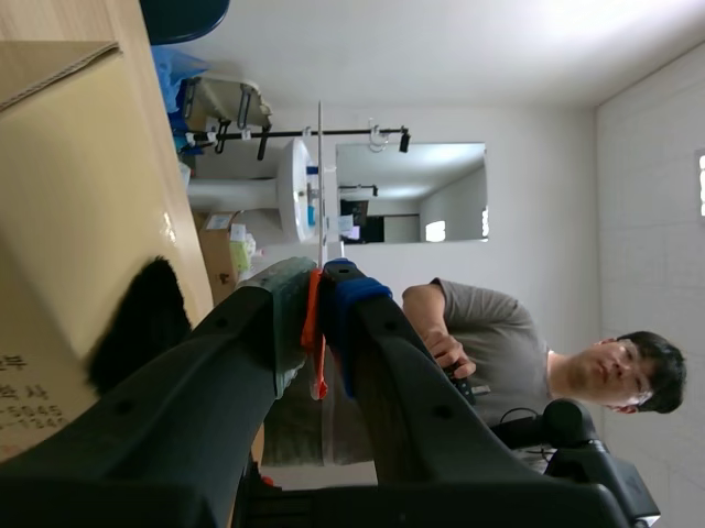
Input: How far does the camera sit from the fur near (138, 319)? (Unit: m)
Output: 0.179 m.
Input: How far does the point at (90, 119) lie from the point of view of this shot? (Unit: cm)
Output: It's 14.8 cm away.
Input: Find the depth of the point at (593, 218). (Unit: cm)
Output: Its depth is about 245.3 cm.
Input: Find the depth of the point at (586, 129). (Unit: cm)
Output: 243.0 cm or so.
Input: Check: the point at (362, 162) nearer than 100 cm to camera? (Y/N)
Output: N.
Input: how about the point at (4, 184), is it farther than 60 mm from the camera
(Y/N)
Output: Y.
